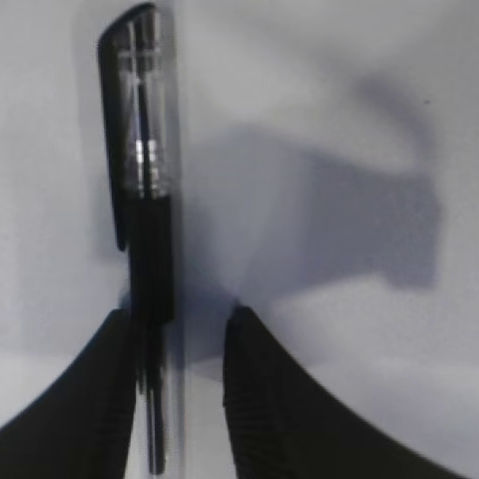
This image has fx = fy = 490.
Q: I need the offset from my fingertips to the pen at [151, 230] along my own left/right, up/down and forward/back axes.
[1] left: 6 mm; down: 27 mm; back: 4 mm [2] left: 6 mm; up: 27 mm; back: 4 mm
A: 2
